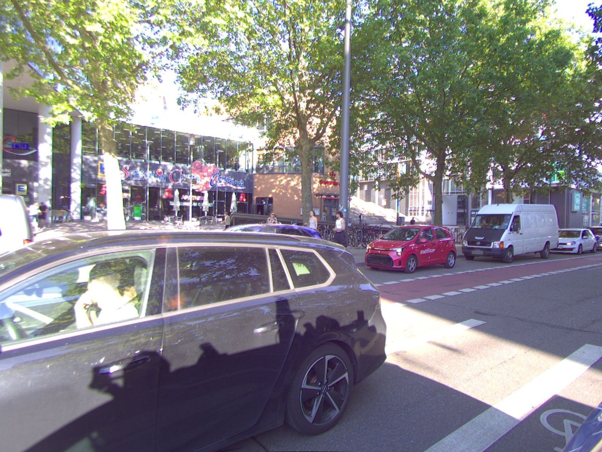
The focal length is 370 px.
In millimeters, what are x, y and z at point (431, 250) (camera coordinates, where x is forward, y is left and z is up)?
(12118, -4268, -760)

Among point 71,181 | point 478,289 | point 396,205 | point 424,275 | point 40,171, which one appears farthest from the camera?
point 396,205

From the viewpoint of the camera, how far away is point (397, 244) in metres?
11.4

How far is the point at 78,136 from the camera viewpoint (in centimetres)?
3452

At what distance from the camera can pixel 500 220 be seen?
16.6 m

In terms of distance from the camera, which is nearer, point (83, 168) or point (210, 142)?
point (83, 168)

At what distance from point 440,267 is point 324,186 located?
33.4 meters

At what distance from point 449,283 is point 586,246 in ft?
56.3

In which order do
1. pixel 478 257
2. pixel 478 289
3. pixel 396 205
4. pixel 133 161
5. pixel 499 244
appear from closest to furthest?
pixel 478 289
pixel 499 244
pixel 478 257
pixel 133 161
pixel 396 205

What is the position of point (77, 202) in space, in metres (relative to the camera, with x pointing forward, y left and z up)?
(34.61, 20.48, 2.06)

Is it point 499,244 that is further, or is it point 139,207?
point 139,207

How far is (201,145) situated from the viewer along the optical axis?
42489 mm

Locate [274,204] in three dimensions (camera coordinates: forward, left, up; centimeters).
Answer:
(4545, 324, 251)

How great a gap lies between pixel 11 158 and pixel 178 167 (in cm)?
1434

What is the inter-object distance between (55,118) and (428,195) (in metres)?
68.0

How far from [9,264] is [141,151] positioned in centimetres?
4194

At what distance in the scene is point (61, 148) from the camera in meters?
34.7

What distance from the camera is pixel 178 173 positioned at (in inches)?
1621

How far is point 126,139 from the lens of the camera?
46.4m

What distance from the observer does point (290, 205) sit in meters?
45.1

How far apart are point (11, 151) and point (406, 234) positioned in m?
35.0

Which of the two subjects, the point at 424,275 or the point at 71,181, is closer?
the point at 424,275

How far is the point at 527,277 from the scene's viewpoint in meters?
10.4
